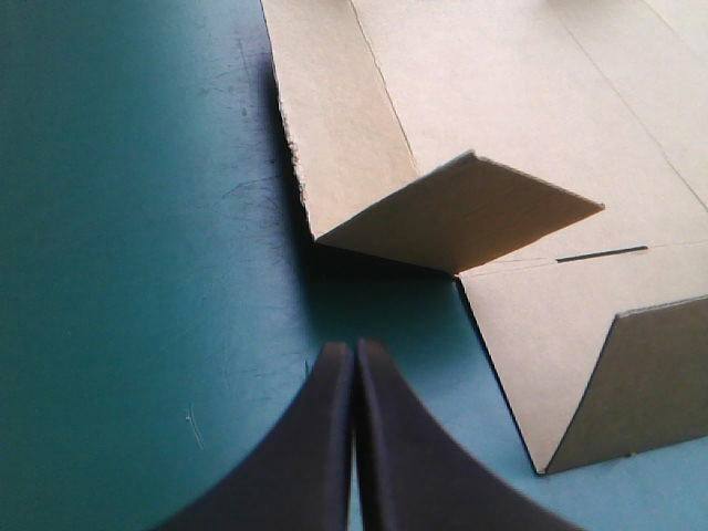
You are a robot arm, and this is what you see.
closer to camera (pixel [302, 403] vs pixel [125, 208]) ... pixel [302, 403]
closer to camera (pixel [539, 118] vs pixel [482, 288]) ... pixel [482, 288]
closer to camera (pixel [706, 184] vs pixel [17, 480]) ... pixel [17, 480]
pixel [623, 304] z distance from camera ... 295 mm
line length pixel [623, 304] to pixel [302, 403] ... 257 mm
